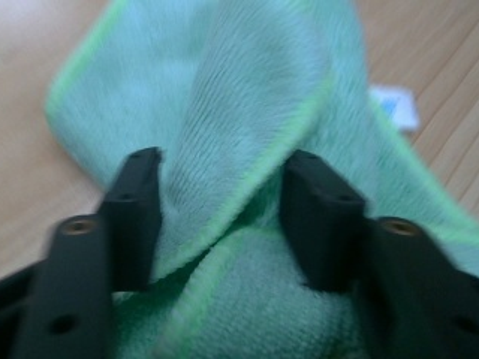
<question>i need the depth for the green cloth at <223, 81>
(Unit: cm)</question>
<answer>11.0</answer>
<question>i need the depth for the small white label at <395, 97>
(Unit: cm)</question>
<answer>15.1</answer>
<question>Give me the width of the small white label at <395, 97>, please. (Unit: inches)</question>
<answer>1.0</answer>
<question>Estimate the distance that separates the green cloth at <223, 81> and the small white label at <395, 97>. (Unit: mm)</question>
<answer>93</answer>
